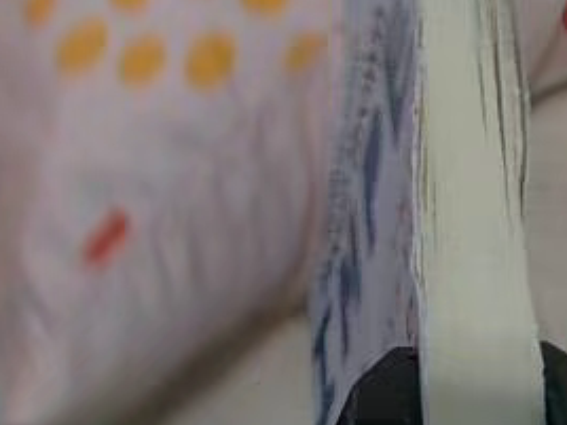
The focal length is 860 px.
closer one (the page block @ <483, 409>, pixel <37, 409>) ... the page block @ <483, 409>
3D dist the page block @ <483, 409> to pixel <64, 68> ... 21.8 centimetres
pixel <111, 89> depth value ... 26.5 centimetres
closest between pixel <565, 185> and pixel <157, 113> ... pixel <157, 113>
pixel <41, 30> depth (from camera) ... 27.8 centimetres
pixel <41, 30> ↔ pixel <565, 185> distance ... 20.3 centimetres
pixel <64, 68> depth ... 27.0 centimetres
